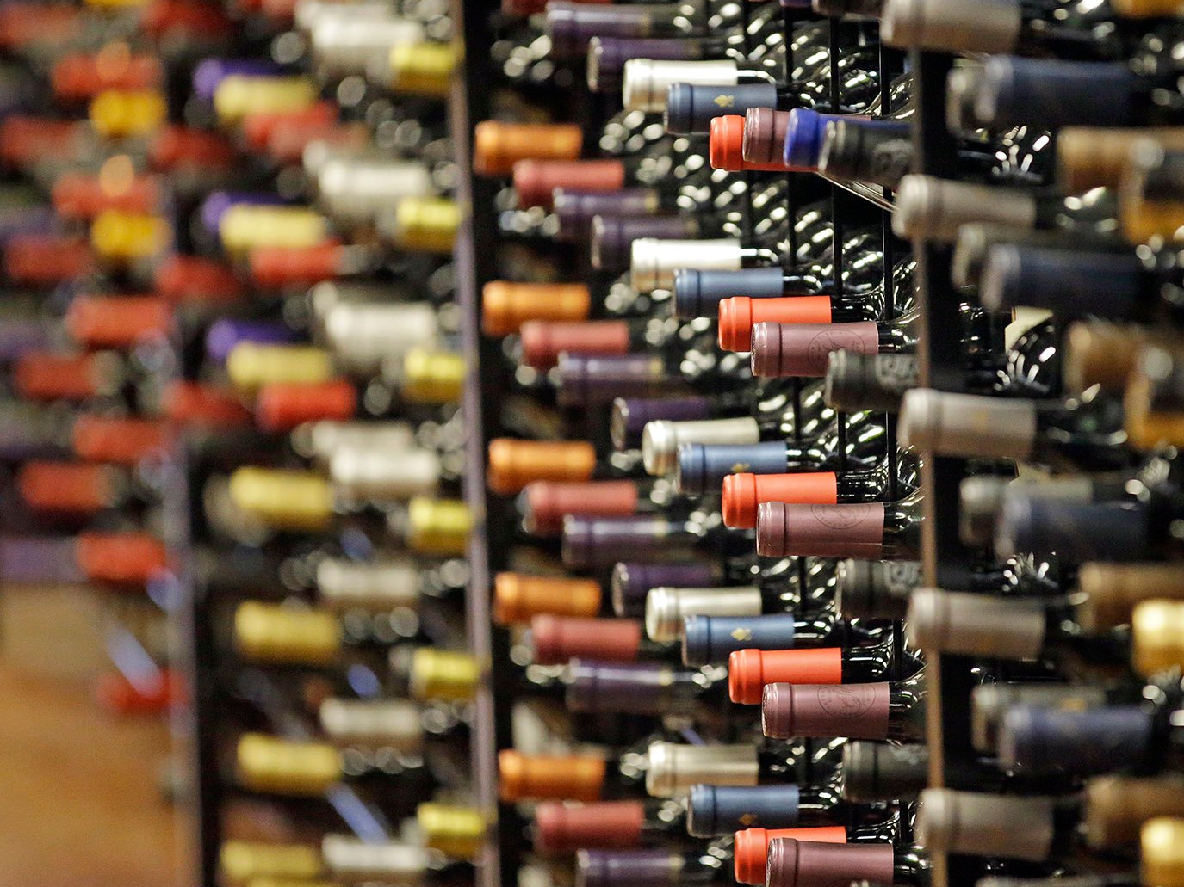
the maroon foil capsule seen at (821, 530) depth (from camera) (metres) = 1.20
the spot at pixel (279, 551) distance to camera (metres) = 1.93
lens-to-purple foil capsule seen at (621, 539) distance (metres) = 1.38
